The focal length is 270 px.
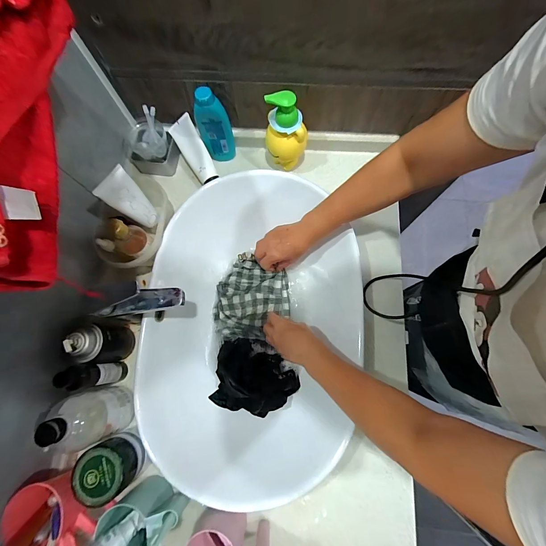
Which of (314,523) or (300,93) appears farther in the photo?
(300,93)

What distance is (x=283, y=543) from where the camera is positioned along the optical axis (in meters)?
0.45

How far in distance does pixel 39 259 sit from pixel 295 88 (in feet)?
1.59

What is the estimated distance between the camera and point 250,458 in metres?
0.47

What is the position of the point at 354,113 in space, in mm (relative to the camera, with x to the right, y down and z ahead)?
(163, -318, 544)

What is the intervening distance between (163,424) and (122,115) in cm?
61.3

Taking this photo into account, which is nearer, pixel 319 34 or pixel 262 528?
pixel 319 34

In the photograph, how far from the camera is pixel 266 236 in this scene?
571 mm

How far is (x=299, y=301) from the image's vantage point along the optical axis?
1.974 ft

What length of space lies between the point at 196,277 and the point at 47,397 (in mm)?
313

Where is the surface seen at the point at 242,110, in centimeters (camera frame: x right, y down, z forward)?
(-6.3, -33.4, 56.1)

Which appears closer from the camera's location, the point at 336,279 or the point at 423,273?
the point at 336,279

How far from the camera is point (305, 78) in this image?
1.582 ft

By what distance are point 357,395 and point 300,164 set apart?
0.48 meters

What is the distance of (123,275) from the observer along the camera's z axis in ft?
1.83

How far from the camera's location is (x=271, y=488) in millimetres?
424

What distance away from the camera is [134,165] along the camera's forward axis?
2.032 feet

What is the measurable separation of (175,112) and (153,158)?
0.11 m

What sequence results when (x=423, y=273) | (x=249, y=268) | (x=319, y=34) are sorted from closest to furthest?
1. (x=319, y=34)
2. (x=249, y=268)
3. (x=423, y=273)

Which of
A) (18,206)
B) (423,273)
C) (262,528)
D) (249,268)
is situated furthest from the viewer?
(423,273)

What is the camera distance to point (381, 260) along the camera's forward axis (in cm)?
55.2

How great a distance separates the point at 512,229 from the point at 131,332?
23.51 inches

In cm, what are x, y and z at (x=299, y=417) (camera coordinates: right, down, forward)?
(5.0, 27.0, 51.0)
